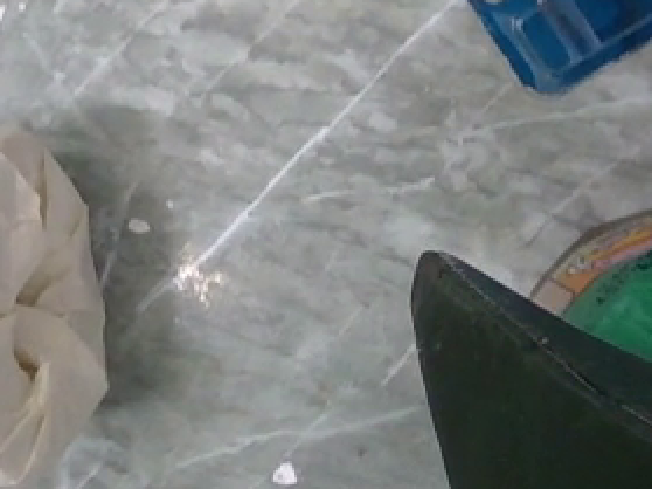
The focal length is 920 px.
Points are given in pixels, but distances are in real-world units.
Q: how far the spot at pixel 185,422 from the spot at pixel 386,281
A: Roughly 9 centimetres in a straight line.
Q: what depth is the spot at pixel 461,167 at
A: Estimated at 33 centimetres.
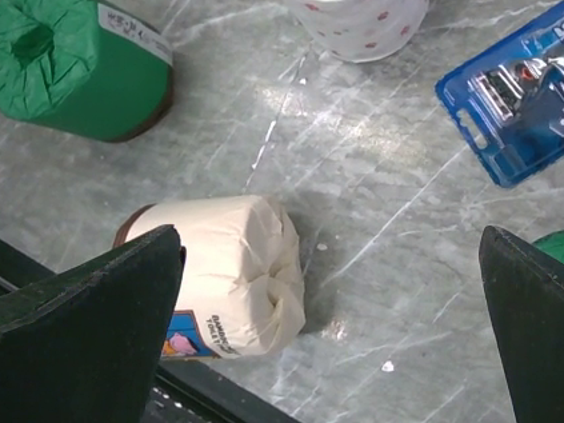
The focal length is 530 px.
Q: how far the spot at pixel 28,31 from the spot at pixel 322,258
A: Roughly 29 centimetres in a straight line.
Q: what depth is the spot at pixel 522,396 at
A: Estimated at 11 centimetres.
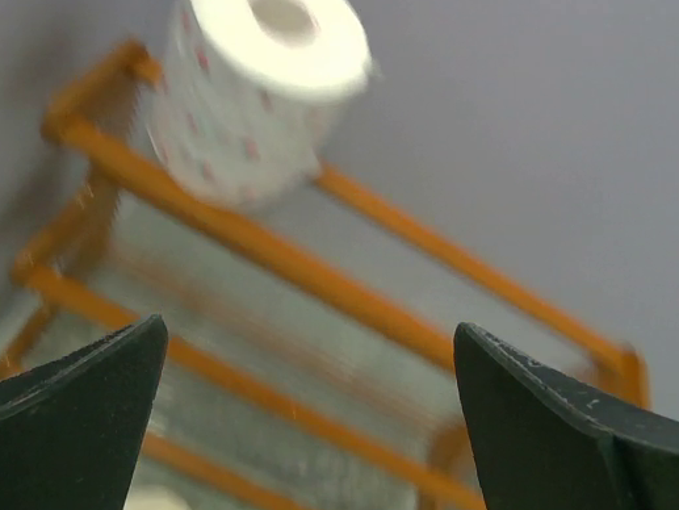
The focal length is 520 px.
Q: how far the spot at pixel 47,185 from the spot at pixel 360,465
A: Roughly 45 centimetres in a straight line.
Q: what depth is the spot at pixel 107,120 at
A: Estimated at 36 centimetres.
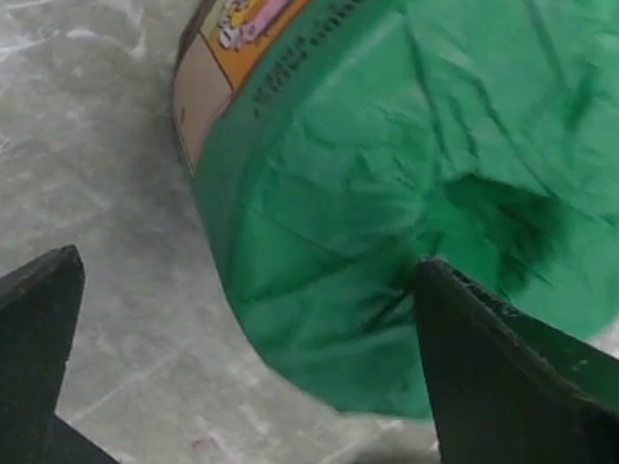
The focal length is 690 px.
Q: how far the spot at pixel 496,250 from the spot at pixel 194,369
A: Roughly 16 centimetres in a straight line.
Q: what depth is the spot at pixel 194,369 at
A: Estimated at 28 centimetres.
